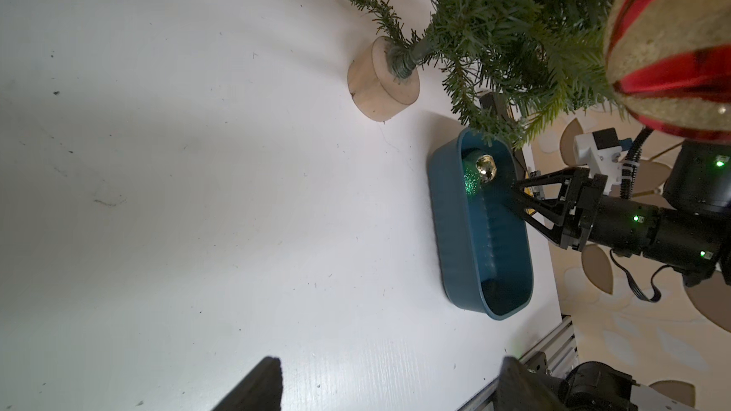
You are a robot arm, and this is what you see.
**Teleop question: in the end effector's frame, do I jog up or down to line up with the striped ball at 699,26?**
up

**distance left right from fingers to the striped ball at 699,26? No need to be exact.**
right 0.10 m

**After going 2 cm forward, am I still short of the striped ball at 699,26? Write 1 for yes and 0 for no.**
1

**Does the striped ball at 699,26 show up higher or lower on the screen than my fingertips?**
higher

